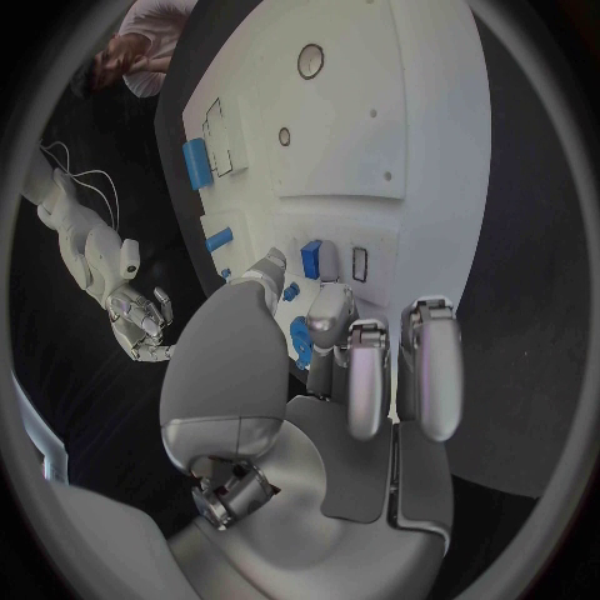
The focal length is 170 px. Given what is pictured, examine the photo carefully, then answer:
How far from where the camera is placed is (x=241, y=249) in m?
0.223

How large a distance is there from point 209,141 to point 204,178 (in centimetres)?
4.3

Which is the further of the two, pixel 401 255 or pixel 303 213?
pixel 303 213

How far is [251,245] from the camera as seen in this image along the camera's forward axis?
219 millimetres

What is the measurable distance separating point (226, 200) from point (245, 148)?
0.255 ft

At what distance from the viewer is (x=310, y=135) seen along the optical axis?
100 millimetres

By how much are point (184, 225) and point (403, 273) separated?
486mm

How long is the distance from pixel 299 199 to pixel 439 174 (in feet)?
0.359

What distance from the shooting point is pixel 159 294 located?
0.797 feet

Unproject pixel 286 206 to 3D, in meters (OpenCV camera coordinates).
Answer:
(-0.016, -0.072, 0.153)

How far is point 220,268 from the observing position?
0.303m

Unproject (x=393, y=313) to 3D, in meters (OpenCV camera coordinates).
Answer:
(0.078, 0.008, 0.135)

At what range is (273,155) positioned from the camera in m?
0.126

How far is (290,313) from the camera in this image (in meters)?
0.251

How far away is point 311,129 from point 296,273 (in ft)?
0.367

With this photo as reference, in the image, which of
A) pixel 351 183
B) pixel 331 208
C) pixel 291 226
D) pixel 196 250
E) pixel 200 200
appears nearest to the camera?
pixel 351 183

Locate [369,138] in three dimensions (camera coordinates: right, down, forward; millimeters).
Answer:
(40, -79, 80)

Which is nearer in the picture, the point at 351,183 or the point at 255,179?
the point at 351,183

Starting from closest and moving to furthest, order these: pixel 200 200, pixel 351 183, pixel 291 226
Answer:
1. pixel 351 183
2. pixel 291 226
3. pixel 200 200

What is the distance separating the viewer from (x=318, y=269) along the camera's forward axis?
13.9 centimetres

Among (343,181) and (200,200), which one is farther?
(200,200)

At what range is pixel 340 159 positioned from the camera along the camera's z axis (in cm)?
9.7
